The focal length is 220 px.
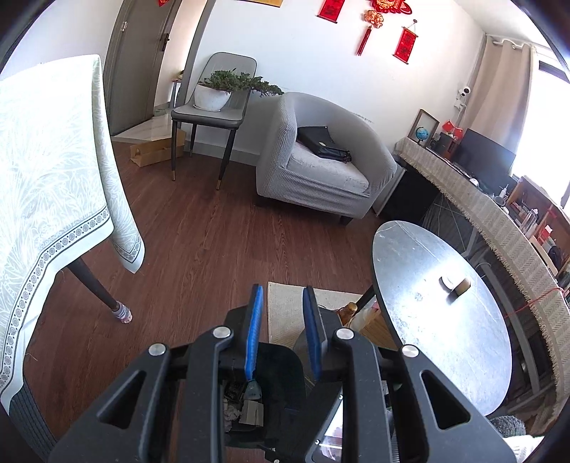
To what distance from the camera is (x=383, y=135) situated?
5.005ft

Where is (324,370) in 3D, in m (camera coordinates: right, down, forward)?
(0.015, 0.050, 0.069)

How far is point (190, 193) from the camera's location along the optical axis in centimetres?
116.7

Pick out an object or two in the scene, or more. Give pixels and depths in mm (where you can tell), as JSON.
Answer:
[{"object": "grey armchair", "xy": [321, 160], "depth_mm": 1118}, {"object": "round grey table", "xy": [442, 321], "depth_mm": 263}, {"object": "bin", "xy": [281, 360], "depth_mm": 439}, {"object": "clothed table", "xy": [50, 171]}]

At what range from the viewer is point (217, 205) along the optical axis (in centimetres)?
116.3

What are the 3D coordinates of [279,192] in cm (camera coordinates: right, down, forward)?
(-1.9, -22.8, 114.5)

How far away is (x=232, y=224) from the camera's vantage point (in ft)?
3.564

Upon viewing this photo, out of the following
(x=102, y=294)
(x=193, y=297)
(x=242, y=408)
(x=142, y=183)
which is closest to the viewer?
(x=102, y=294)

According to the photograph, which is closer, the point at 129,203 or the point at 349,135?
the point at 129,203

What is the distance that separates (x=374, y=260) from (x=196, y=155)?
5.283ft

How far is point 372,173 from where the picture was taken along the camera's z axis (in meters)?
1.144

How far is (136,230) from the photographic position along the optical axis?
0.374 m

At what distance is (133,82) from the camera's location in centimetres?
136.0

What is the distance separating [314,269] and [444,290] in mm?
721

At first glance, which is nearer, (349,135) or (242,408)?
(242,408)

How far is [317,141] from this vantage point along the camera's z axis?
1223 mm

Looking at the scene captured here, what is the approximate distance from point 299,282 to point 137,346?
0.698 meters

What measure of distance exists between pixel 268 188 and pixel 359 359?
3.627 feet
